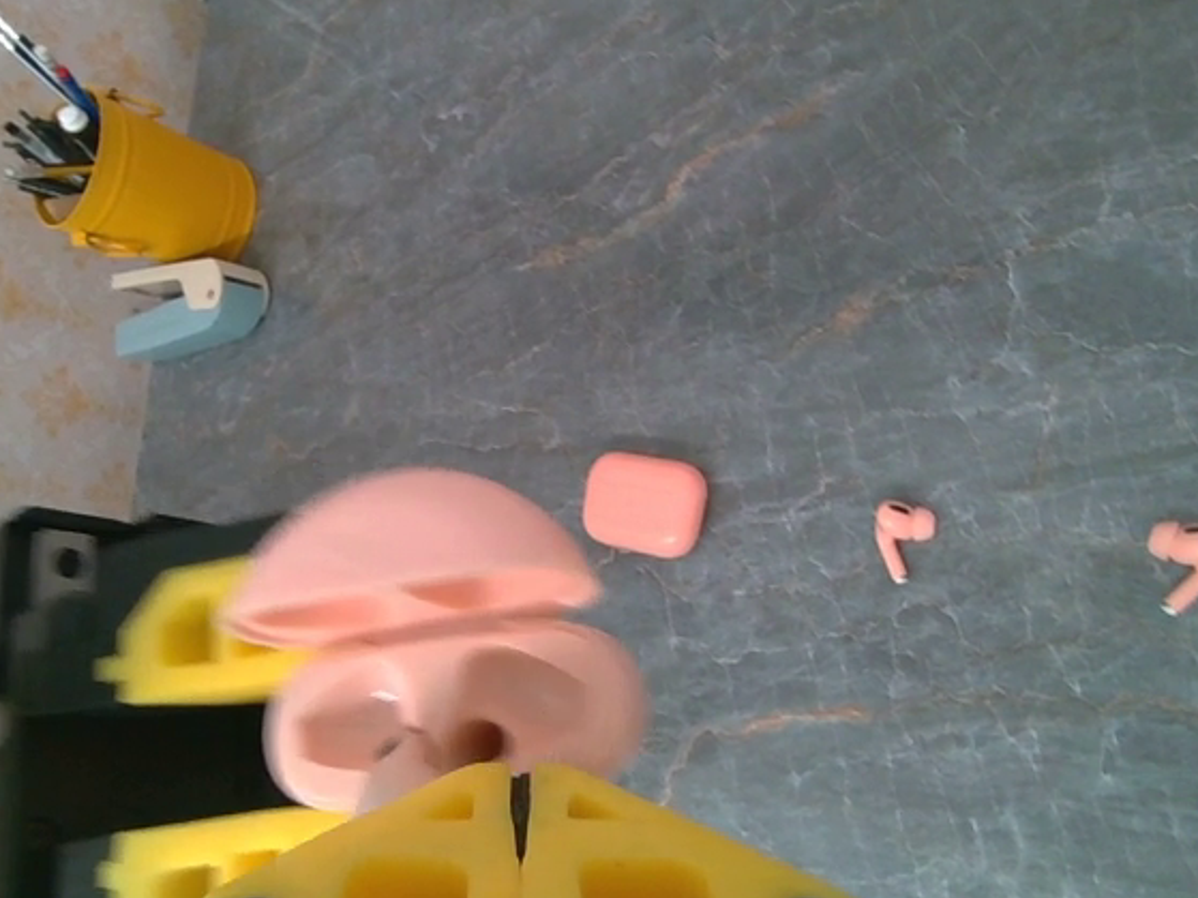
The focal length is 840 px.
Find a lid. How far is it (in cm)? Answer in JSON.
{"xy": [406, 549], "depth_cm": 9.6}
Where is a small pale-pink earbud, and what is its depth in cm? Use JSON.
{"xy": [896, 519], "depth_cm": 33.0}
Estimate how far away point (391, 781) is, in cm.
10.2
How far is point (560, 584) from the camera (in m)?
0.10
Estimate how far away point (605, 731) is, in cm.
10.2
